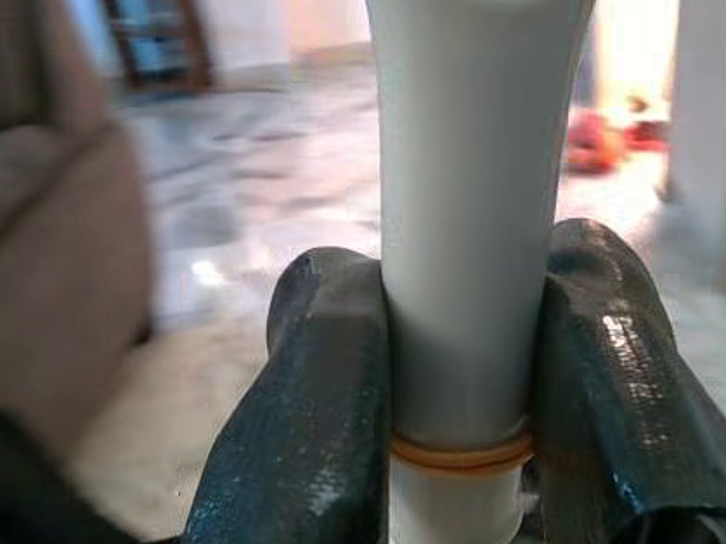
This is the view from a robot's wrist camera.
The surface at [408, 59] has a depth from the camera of 2.7 inches.
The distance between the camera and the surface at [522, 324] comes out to 3.3 inches.
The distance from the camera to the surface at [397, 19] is 2.6 inches.
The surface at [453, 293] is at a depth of 3.1 inches.
